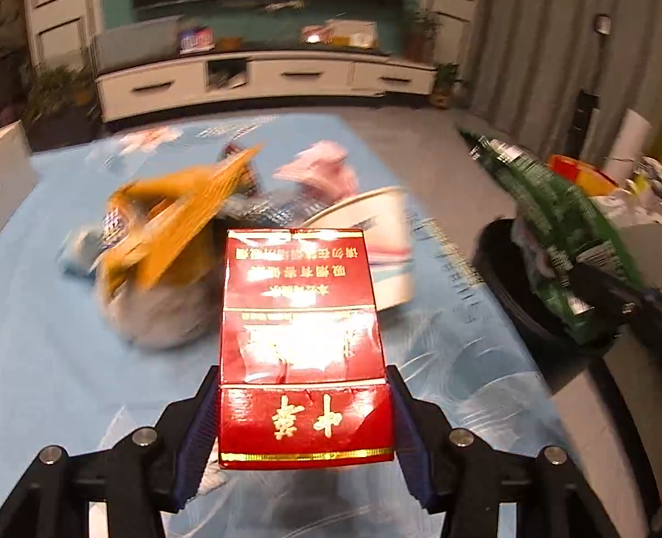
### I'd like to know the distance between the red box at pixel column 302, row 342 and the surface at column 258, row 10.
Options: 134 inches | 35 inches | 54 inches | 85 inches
85 inches

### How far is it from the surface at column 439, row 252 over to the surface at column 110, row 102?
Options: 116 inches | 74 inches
74 inches

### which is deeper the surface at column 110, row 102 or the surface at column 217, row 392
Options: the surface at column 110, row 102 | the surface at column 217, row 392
the surface at column 110, row 102

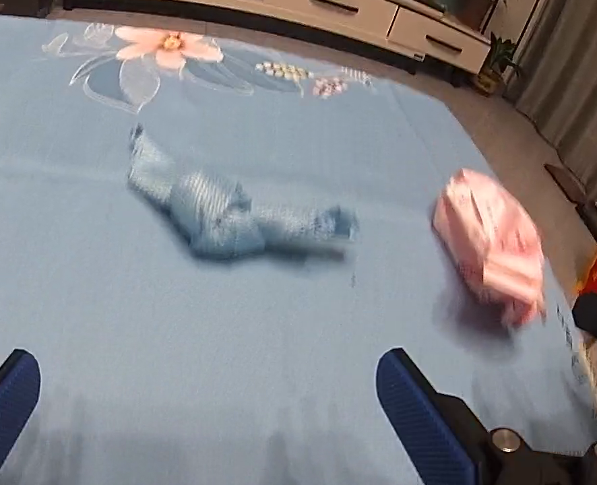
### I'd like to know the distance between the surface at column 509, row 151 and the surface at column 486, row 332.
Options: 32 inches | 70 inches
70 inches

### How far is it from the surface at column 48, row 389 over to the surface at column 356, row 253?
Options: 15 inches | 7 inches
7 inches

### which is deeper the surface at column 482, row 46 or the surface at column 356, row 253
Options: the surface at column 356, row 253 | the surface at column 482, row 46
the surface at column 482, row 46

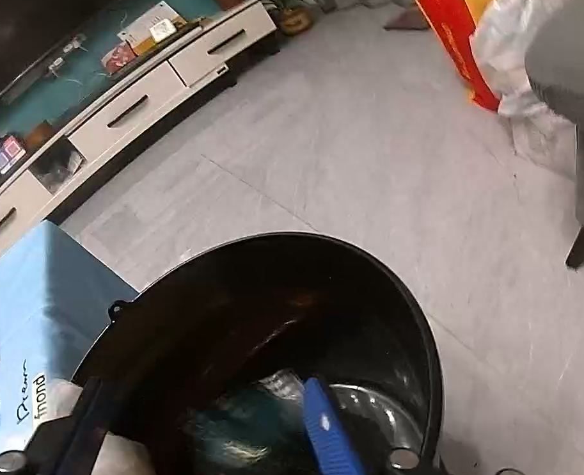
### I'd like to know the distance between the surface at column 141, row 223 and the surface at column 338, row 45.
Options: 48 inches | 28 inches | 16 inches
48 inches

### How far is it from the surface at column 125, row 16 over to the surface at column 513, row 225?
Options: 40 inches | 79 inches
79 inches

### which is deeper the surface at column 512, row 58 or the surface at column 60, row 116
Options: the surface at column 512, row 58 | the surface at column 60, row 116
the surface at column 60, row 116

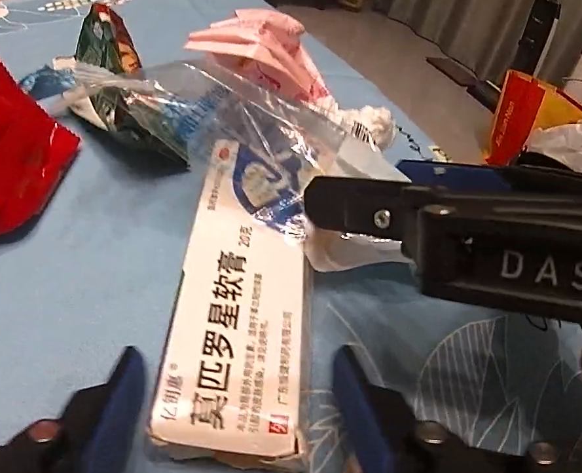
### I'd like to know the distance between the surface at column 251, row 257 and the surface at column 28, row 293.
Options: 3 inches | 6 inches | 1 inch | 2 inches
3 inches

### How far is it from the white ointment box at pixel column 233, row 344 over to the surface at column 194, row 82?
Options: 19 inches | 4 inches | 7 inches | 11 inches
4 inches

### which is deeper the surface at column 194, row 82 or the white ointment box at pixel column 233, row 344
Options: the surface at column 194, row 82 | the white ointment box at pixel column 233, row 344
the surface at column 194, row 82

